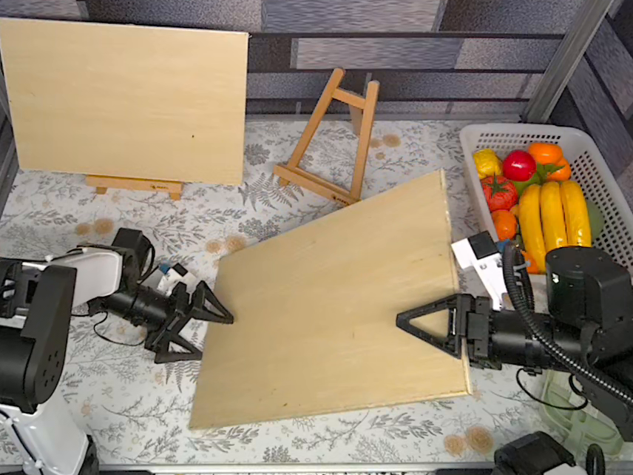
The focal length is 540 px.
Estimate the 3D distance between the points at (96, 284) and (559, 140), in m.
0.938
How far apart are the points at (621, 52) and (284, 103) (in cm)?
66.5
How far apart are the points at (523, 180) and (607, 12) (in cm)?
35.9
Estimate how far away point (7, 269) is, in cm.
52.6
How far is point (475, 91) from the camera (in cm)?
122.7
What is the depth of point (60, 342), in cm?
51.8
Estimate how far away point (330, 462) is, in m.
0.793
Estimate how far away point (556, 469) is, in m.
0.647
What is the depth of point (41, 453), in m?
0.587
